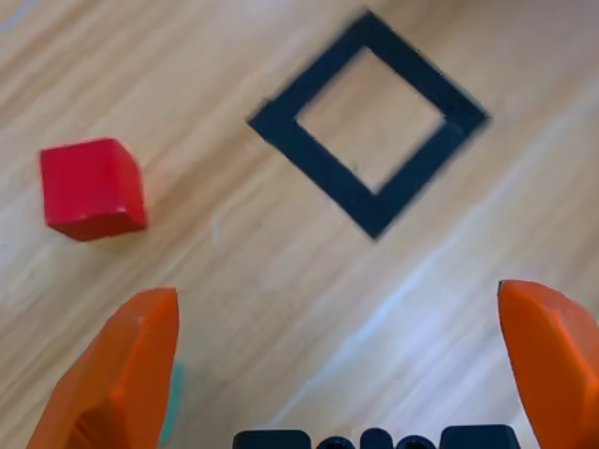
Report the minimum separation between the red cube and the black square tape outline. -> 2.7 inches
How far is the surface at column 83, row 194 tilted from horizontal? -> 1 degree
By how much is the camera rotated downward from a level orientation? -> 76 degrees
